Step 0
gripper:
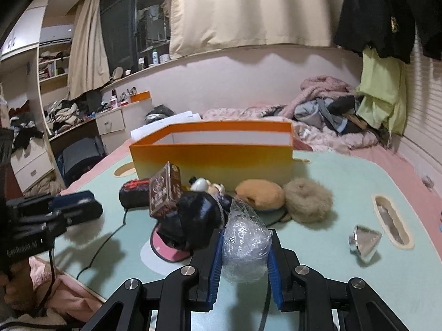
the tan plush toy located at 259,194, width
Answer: 2.0 in
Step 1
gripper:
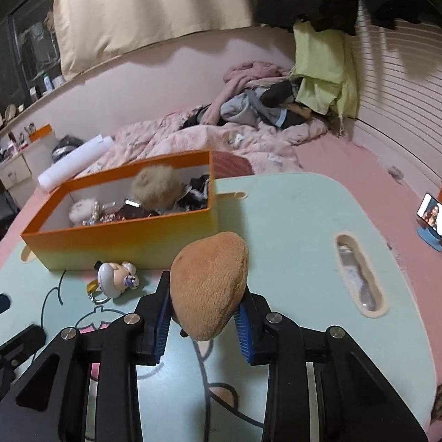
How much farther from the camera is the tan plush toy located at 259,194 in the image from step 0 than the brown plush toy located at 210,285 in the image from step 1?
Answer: 3.8 in
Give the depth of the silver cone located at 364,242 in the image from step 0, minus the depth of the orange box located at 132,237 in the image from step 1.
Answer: -1.9 in
